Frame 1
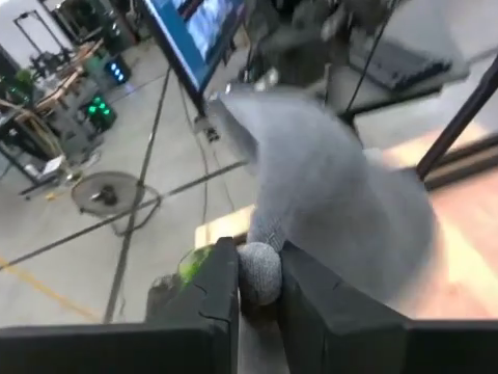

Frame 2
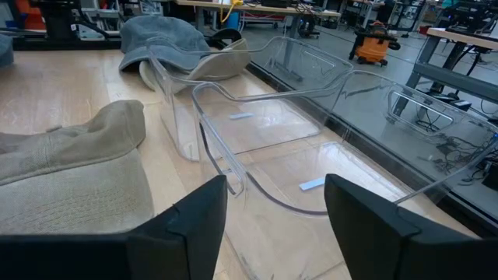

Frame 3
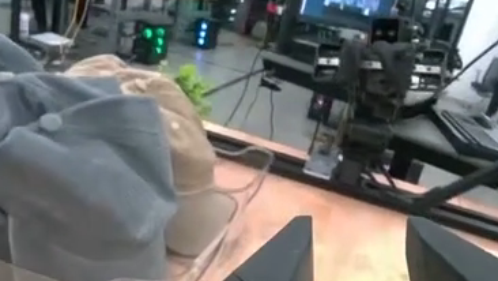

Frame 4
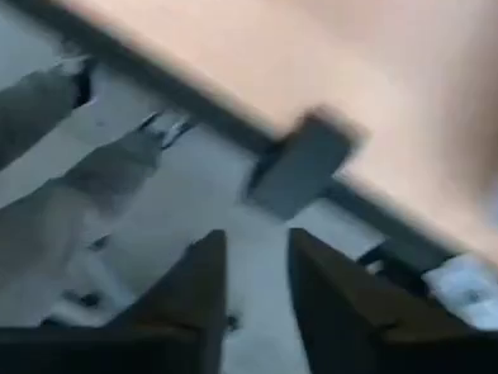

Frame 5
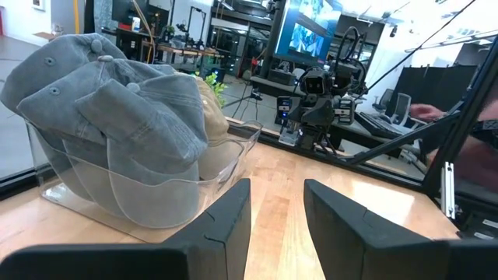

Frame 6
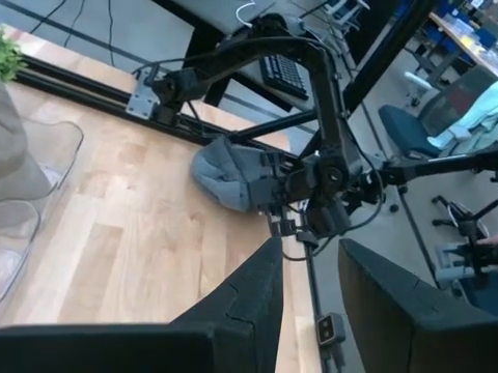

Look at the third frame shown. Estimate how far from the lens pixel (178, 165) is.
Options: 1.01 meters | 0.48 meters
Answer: 0.48 meters
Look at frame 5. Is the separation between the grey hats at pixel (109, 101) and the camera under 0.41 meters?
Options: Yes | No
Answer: Yes
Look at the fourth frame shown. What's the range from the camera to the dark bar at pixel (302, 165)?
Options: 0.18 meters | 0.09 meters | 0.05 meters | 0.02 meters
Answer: 0.18 meters
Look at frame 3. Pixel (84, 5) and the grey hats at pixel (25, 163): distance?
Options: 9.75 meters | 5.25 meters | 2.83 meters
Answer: 5.25 meters
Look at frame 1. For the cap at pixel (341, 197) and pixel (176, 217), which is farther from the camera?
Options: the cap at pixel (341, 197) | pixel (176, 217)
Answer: pixel (176, 217)
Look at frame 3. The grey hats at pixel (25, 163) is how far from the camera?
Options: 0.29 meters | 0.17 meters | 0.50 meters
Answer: 0.29 meters
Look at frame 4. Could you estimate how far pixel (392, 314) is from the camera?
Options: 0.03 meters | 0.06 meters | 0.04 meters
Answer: 0.06 meters
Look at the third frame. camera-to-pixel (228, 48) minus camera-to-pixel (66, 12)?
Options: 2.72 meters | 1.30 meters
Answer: 1.30 meters
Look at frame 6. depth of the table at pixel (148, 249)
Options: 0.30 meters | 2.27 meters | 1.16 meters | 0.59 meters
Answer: 0.59 meters
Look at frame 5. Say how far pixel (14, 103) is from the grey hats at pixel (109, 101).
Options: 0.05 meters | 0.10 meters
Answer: 0.10 meters
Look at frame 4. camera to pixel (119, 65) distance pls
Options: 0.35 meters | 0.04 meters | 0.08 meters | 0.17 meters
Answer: 0.17 meters
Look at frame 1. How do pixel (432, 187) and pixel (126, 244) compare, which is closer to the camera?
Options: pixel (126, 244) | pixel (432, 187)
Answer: pixel (432, 187)
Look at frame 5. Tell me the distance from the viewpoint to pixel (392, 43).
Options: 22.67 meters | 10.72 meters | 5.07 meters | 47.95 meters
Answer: 5.07 meters
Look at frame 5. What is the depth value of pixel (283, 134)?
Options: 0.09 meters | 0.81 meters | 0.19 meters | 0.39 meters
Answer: 0.81 meters
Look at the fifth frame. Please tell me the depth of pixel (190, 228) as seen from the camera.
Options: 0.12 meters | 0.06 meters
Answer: 0.06 meters
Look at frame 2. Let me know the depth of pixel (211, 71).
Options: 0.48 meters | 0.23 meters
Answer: 0.48 meters
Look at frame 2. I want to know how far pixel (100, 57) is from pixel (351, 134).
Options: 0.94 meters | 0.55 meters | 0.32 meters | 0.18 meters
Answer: 0.55 meters
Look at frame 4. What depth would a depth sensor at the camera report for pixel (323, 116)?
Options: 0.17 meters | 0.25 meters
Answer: 0.17 meters
